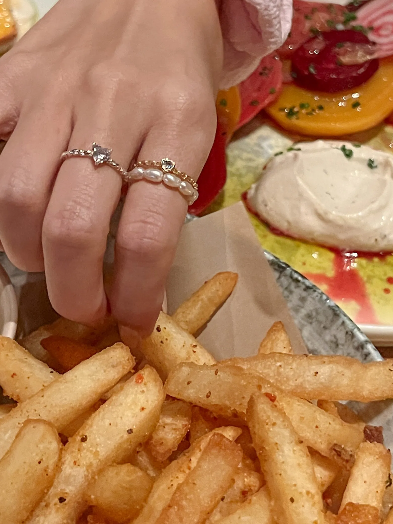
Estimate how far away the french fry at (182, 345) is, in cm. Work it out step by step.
Edges: (160, 312), (210, 364)
True span ~ 2.1 cm
Apparent span = sqrt((210 - 160)**2 + (364 - 312)**2) = 72 px
Focal length ~ 780 px
Depth = focal length * true span / apparent span = 780 * 2.1 / 72 = 22.8 cm
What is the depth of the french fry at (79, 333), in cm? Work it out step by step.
Edges: (49, 334), (119, 332)
True span ~ 2.1 cm
Apparent span = sqrt((119 - 49)**2 + (334 - 332)**2) = 70 px
Depth = focal length * true span / apparent span = 780 * 2.1 / 70 = 23.4 cm
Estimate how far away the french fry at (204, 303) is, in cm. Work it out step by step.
Edges: (230, 271), (182, 328)
True span ~ 2.3 cm
Apparent span = sqrt((230 - 182)**2 + (328 - 271)**2) = 75 px
Depth = focal length * true span / apparent span = 780 * 2.3 / 75 = 23.9 cm
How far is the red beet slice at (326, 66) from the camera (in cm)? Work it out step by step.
Edges: (290, 60), (378, 61)
True span ~ 4.5 cm
Apparent span = sqrt((378 - 290)**2 + (61 - 60)**2) = 88 px
Depth = focal length * true span / apparent span = 780 * 4.5 / 88 = 39.9 cm
